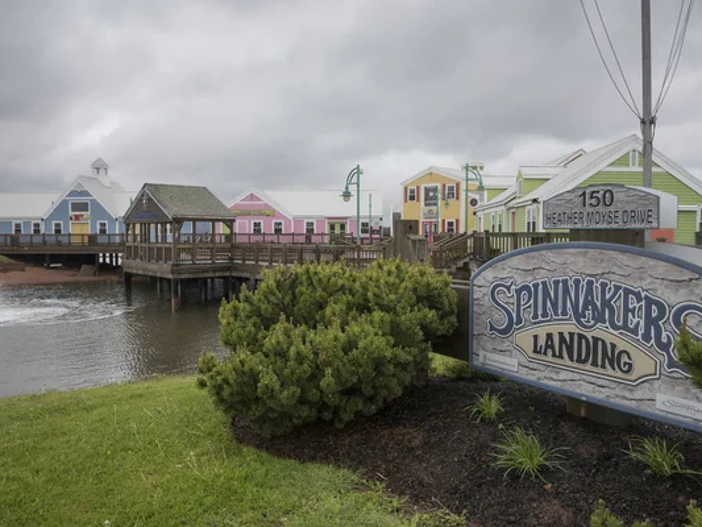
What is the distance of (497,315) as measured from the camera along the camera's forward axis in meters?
5.64

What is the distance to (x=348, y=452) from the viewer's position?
16.8 ft

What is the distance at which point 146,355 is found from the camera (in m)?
14.4

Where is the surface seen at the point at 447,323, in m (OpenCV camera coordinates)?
(1.03, 0.64, 5.98)

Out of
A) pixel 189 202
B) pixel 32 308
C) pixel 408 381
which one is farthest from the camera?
pixel 189 202

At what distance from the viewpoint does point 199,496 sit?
4544 mm

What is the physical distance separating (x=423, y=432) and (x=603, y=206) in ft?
8.46

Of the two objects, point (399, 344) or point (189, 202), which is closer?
point (399, 344)

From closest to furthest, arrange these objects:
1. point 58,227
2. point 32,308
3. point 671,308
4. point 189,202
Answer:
point 671,308, point 32,308, point 189,202, point 58,227

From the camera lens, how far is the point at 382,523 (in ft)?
12.9

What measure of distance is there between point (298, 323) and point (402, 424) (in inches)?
65.0

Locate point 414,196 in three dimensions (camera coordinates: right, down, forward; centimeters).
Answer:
(565, -593, 5001)

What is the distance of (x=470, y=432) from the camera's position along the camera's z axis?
500 cm

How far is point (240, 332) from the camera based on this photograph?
608cm

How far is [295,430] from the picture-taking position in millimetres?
5635

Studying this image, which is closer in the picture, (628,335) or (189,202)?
(628,335)

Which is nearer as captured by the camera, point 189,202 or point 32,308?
point 32,308

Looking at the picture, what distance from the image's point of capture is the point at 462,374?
6912mm

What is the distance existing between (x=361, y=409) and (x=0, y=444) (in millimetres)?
3861

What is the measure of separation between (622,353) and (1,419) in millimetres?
6953

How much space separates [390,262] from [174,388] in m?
3.81

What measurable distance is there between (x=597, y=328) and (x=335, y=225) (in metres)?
46.7

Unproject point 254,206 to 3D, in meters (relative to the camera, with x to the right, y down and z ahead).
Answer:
(-8.39, -5.00, 49.30)
